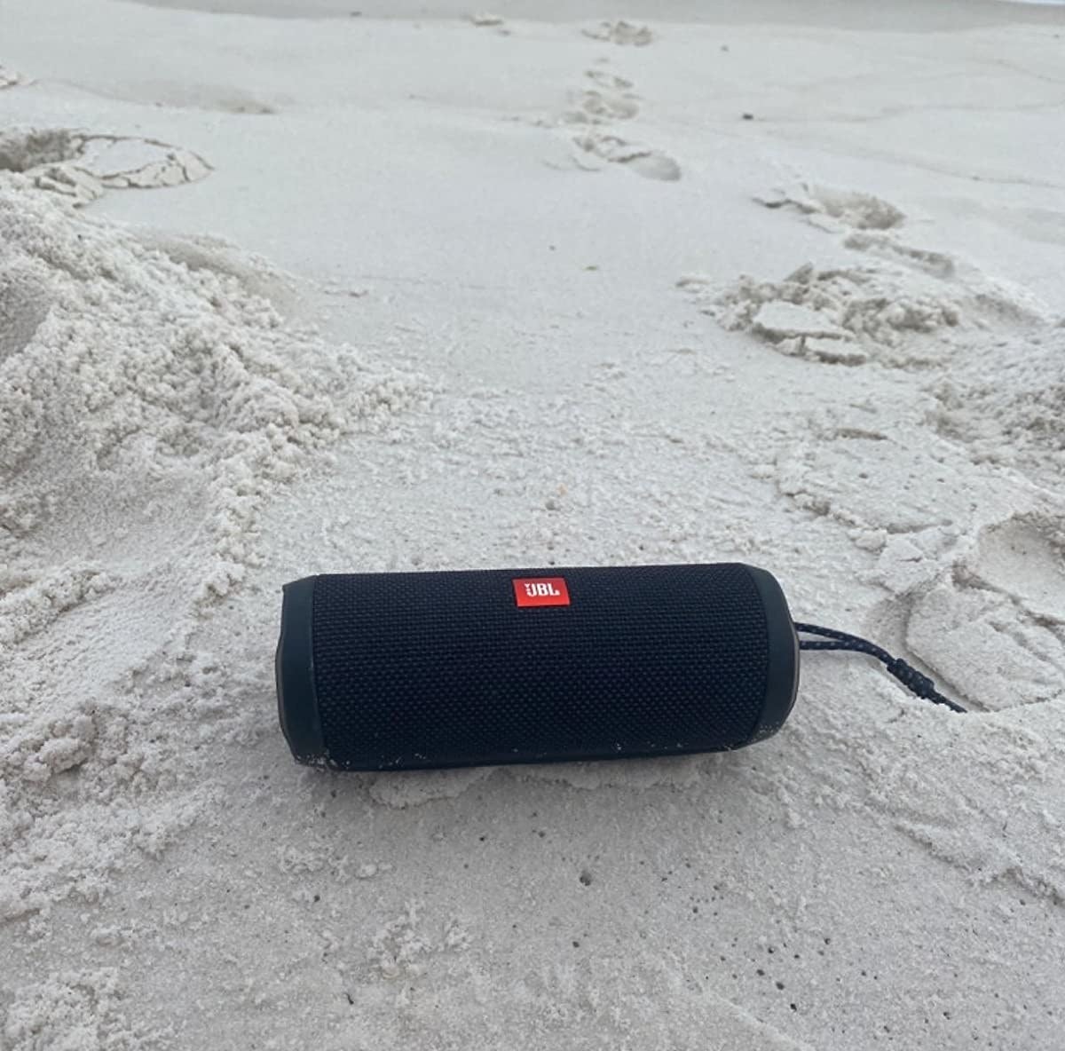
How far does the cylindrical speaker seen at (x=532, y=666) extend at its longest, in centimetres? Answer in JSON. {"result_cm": 17.3}
